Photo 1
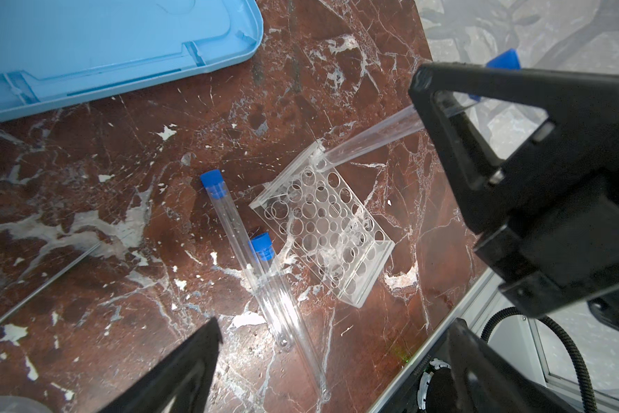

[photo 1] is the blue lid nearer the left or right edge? Left
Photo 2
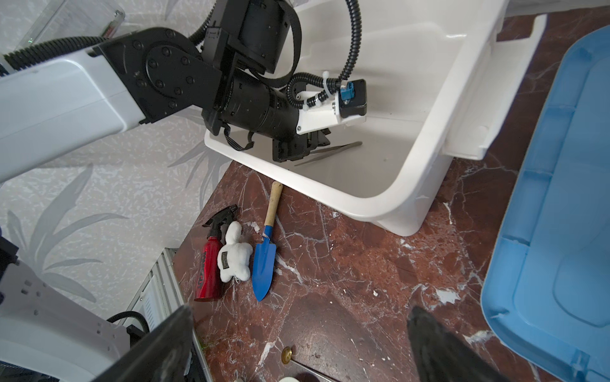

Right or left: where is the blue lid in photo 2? Right
